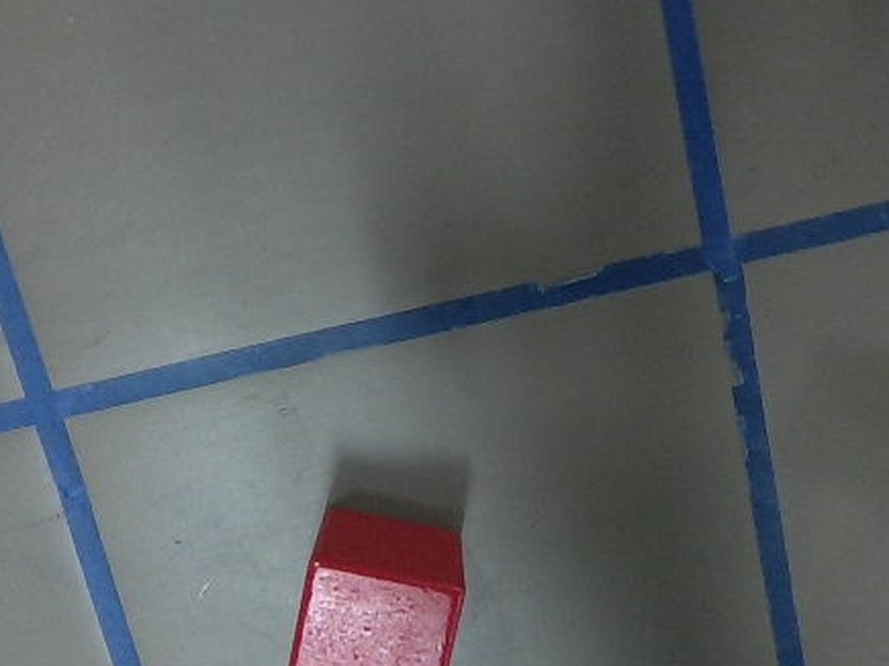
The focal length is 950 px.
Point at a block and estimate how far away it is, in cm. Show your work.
Pixel: (385, 579)
Endpoints: (303, 600), (454, 630)
Size in the image = √((454 − 303)² + (630 − 600)²) = 154 px
Real size ≈ 4.8 cm
Distance = focal length × real size / size in the image = 950 × 4.8 / 154 = 29.6 cm
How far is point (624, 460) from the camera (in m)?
0.34
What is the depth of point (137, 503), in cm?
33.5
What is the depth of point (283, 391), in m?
0.33
